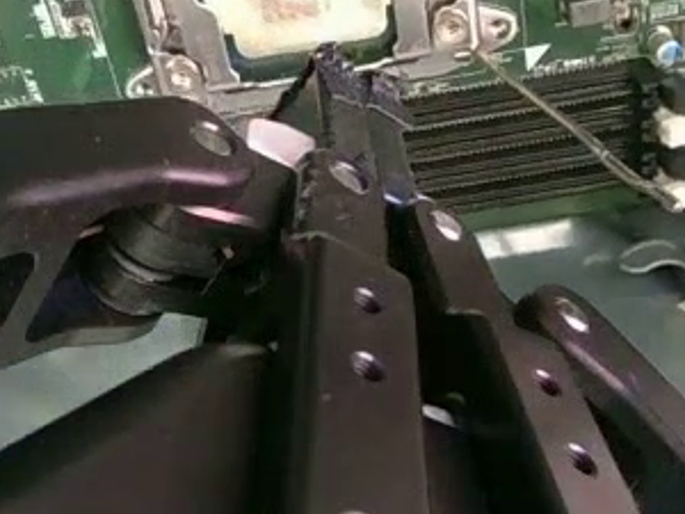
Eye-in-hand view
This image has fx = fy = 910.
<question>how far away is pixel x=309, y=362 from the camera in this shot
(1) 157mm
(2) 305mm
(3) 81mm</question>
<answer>3</answer>
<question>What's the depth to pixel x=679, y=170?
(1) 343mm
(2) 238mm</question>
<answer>2</answer>
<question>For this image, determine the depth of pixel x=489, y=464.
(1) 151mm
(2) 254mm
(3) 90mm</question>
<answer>3</answer>
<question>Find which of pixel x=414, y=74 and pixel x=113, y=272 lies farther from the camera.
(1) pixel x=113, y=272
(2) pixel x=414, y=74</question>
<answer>2</answer>
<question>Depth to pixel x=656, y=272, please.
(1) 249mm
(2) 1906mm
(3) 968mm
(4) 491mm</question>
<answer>1</answer>
